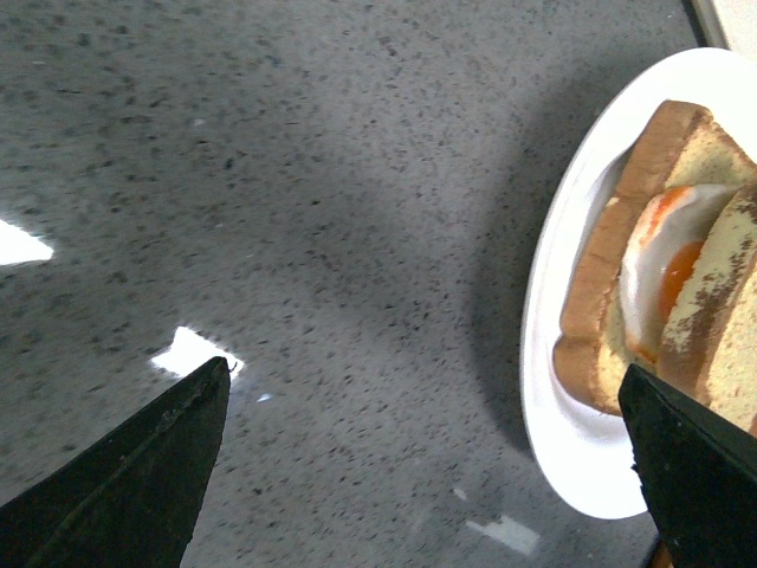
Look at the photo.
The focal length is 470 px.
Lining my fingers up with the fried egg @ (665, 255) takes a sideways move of 11.0 cm to the right.
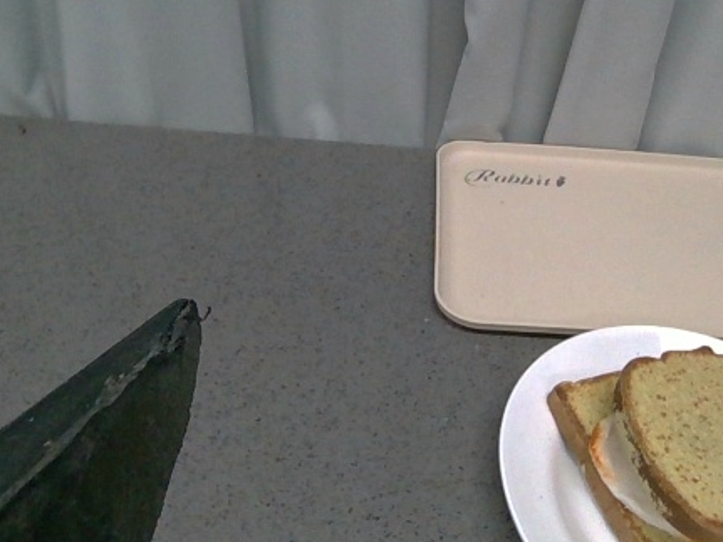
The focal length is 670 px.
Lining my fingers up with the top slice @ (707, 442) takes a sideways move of 14.0 cm to the right.
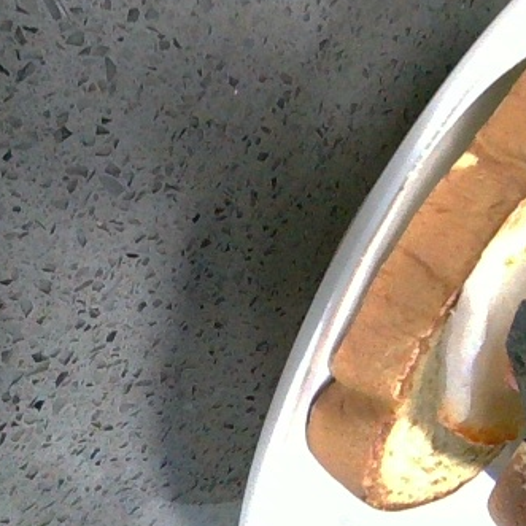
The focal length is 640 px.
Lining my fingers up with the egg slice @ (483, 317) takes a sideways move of 5.4 cm to the right.
